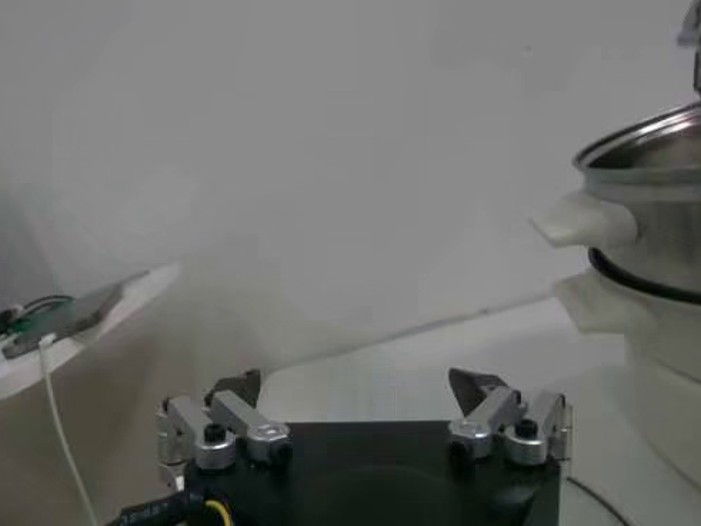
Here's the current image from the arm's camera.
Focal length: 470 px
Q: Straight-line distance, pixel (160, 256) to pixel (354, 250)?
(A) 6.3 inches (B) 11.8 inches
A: (B) 11.8 inches
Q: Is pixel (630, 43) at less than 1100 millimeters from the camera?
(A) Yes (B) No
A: (A) Yes
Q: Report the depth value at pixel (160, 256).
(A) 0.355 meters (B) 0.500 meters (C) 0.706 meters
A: (C) 0.706 meters
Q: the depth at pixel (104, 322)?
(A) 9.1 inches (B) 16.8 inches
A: (B) 16.8 inches
